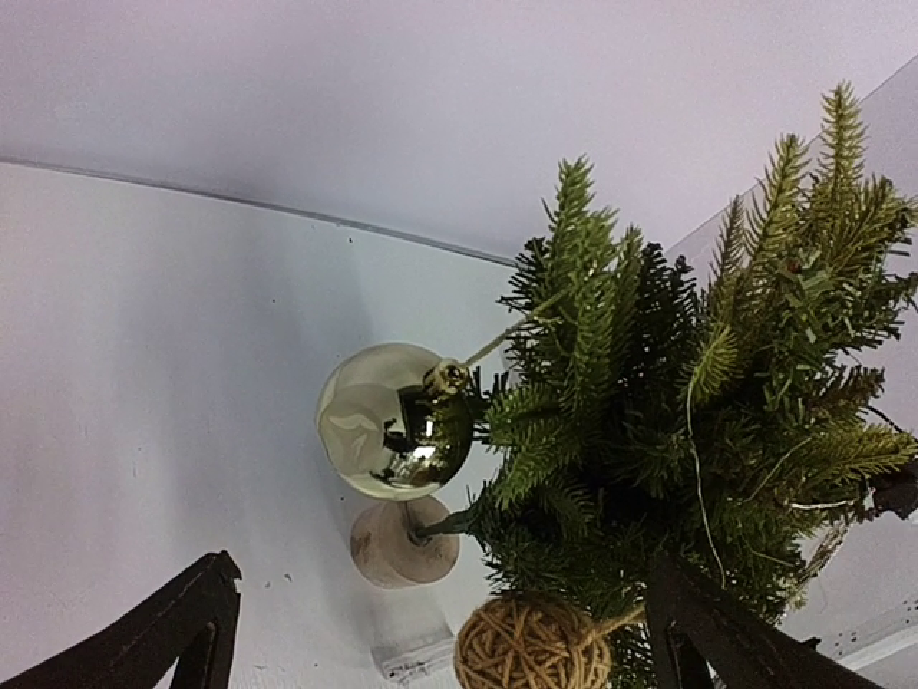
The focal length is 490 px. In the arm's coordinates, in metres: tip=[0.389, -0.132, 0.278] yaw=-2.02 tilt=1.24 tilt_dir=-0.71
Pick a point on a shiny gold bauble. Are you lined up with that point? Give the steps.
Shiny gold bauble: pixel (393, 415)
Going straight down, the gripper lands at: (200, 627)
Gap right in the picture ≈ 0.005 m
Gap up in the picture ≈ 0.061 m
Picture right, in the arm's axes = (cos(yaw), sin(yaw)) = (cos(-2.02), sin(-2.02)) = (-0.434, -0.901)
Picture up, in the arm's axes = (-sin(yaw), cos(yaw)) = (0.901, -0.434)
Move = gap right × picture right + gap up × picture up = 0.005 × (-0.434, -0.901) + 0.061 × (0.901, -0.434) = (0.053, -0.031) m
Target = tip + move = (0.389, -0.132) + (0.053, -0.031) = (0.442, -0.163) m
Length of the move = √(0.053² + (-0.031)²) = 0.061 m
Lined up (within 0.02 m)? 0.061 ≥ 0.02, so no
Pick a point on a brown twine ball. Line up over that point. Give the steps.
Brown twine ball: pixel (521, 642)
Going straight down, the gripper lands at: (200, 627)
Gap right in the picture ≈ 0.057 m
Gap up in the picture ≈ -0.008 m
Picture right, in the arm's axes = (cos(yaw), sin(yaw)) = (cos(-2.02), sin(-2.02)) = (-0.434, -0.901)
Picture up, in the arm's axes = (-sin(yaw), cos(yaw)) = (0.901, -0.434)
Move = gap right × picture right + gap up × picture up = 0.057 × (-0.434, -0.901) + (-0.008) × (0.901, -0.434) = (-0.032, -0.048) m
Target = tip + move = (0.389, -0.132) + (-0.032, -0.048) = (0.357, -0.180) m
Length of the move = √((-0.032)² + (-0.048)²) = 0.058 m
Lined up to begin with (within 0.02 m)? 0.058 ≥ 0.02, so no
